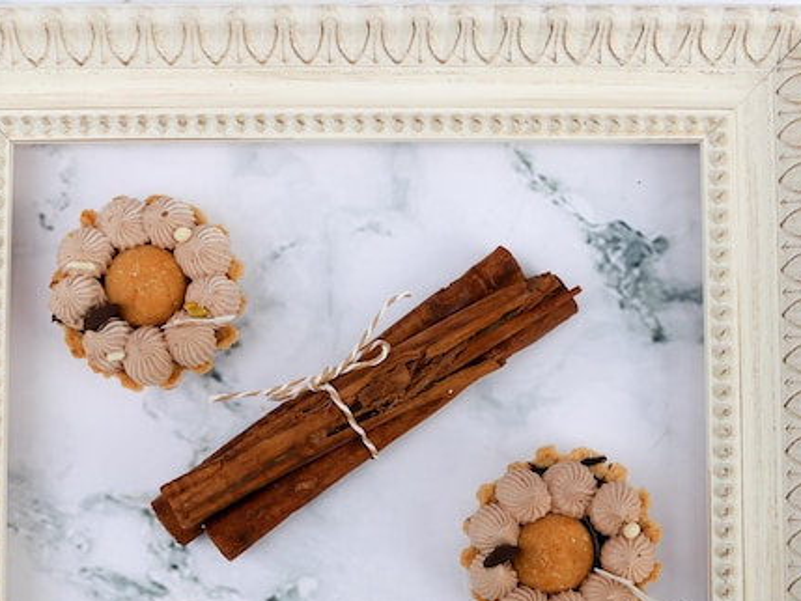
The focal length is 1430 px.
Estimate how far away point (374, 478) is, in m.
0.521
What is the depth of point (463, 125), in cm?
51.7
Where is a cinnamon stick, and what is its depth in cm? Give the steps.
Pixel: (359, 396)
Edge pixels: (172, 512), (553, 280)
Size in pixels = √((553 - 172)² + (512 - 280)²) = 446 px
Actual size ≈ 15.7 cm
Distance from the camera = focal length · actual size / size in pixels = 1430 · 15.7 / 446 = 50.3 cm
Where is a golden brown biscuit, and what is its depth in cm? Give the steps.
Pixel: (146, 284)
Edge pixels: (120, 252), (170, 316)
Size in pixels = √((170 - 120)² + (316 - 252)²) = 81 px
Actual size ≈ 2.8 cm
Distance from the camera = focal length · actual size / size in pixels = 1430 · 2.8 / 81 = 49.4 cm
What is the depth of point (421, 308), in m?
0.516
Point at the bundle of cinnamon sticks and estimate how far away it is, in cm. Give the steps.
Pixel: (376, 404)
Edge pixels: (174, 534), (555, 277)
Size in pixels = √((555 - 174)² + (534 - 277)²) = 460 px
Actual size ≈ 16.3 cm
Distance from the camera = focal length · actual size / size in pixels = 1430 · 16.3 / 460 = 50.7 cm
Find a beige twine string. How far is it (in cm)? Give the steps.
Pixel: (333, 374)
Edge pixels: (213, 402), (409, 297)
Size in pixels = √((409 - 213)² + (402 - 297)²) = 222 px
Actual size ≈ 7.9 cm
Distance from the camera = focal length · actual size / size in pixels = 1430 · 7.9 / 222 = 50.9 cm
